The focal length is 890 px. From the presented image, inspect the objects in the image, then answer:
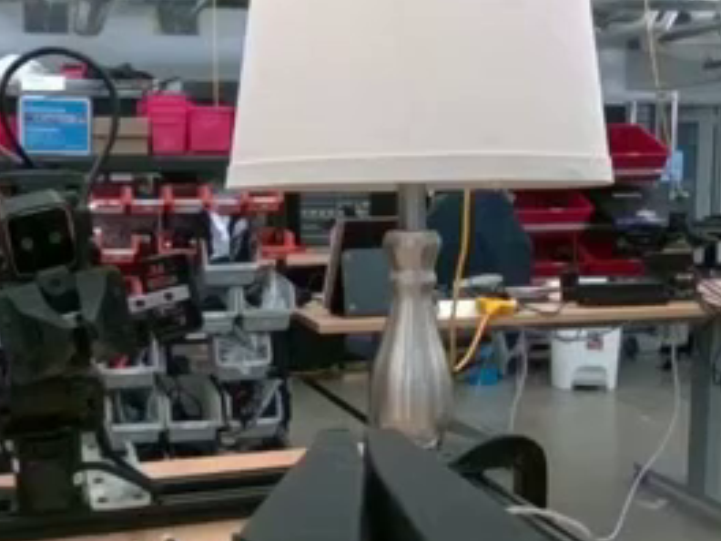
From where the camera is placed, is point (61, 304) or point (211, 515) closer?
point (61, 304)

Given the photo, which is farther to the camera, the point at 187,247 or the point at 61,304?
the point at 187,247

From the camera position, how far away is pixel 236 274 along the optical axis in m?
2.253

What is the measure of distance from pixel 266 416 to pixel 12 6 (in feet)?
12.807

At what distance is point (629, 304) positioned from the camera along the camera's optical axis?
107.50 inches

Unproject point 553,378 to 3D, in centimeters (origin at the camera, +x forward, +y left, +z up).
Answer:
(482.9, -100.7, -58.0)

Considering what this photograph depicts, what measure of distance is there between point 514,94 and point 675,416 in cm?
382.4

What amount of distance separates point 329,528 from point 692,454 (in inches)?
125.69

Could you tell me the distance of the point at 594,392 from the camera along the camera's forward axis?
15.040ft

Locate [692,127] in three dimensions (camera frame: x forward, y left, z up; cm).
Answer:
(575.1, -202.2, 87.6)

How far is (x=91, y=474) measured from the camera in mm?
729

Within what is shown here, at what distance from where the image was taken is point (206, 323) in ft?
7.358

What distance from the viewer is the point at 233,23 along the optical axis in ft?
17.661

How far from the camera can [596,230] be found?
178.40 inches

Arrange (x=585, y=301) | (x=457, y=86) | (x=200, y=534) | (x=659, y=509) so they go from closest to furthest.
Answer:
(x=457, y=86), (x=200, y=534), (x=585, y=301), (x=659, y=509)

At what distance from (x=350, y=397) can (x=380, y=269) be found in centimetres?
167.3

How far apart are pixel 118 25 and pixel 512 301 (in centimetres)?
359.3

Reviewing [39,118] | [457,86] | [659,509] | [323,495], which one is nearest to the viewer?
[323,495]

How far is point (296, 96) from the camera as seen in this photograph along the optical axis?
535mm

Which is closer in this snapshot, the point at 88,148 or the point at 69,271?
the point at 69,271

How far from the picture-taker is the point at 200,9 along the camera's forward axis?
17.471 feet

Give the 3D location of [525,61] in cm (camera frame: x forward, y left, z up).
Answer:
(51.6, -9.1, 11.7)

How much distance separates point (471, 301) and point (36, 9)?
3.780 meters
